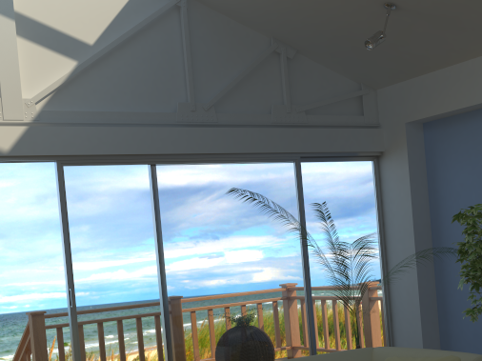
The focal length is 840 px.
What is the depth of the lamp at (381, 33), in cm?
600.3
